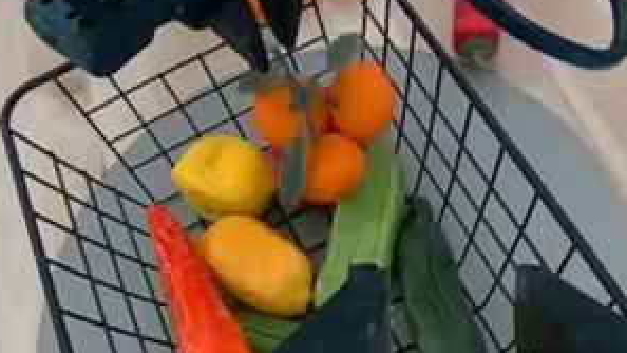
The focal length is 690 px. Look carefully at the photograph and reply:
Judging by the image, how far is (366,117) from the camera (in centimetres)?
38.7

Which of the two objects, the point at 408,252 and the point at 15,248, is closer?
the point at 408,252

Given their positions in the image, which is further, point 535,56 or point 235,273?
point 535,56

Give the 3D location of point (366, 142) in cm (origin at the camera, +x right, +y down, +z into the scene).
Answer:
(3.2, -1.9, 39.5)

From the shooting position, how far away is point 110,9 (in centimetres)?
28.6

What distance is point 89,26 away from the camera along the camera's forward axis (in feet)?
0.94

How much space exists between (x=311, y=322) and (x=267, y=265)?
310 millimetres

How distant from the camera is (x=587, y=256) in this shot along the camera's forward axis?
276 millimetres

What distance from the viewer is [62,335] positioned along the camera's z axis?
311 millimetres

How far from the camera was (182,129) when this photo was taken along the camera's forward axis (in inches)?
20.10

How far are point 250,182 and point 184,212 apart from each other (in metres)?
0.07

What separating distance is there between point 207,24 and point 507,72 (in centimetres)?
23.6

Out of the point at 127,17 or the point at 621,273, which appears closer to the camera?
the point at 127,17

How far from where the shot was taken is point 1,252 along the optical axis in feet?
1.62

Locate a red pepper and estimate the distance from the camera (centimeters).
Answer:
(188,324), 36.4 centimeters

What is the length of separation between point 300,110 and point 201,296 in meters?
0.12

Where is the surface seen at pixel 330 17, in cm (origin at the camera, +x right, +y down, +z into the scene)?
(1.5, -12.3, 53.5)

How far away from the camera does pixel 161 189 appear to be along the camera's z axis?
0.49 m

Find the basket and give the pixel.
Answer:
[36,134]
